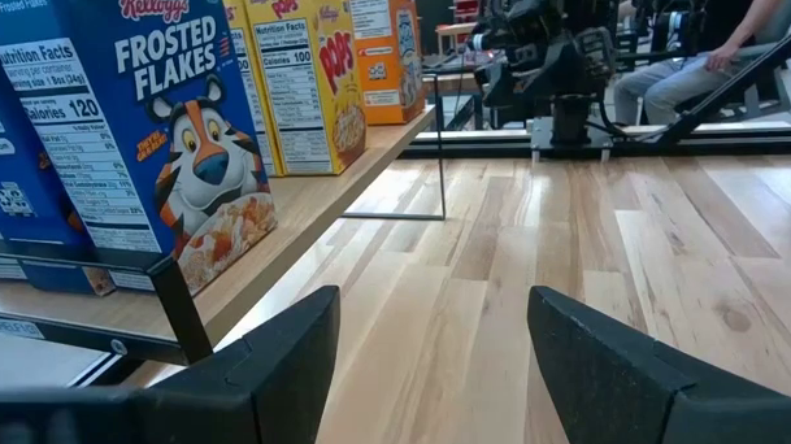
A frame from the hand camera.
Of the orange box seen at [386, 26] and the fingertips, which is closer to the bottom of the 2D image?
The fingertips
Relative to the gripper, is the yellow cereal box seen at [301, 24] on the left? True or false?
True
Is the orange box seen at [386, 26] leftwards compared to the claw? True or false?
True
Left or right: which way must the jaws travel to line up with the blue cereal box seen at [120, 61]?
left
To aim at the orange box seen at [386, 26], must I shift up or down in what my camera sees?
up
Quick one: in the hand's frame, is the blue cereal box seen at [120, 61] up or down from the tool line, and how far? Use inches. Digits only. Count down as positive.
-2.4
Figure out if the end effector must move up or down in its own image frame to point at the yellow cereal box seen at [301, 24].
up
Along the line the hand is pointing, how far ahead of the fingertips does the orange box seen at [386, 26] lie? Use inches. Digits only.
12.3
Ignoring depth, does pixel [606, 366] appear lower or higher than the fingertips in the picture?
Lower
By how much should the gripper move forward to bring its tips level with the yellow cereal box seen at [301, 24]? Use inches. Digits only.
7.2
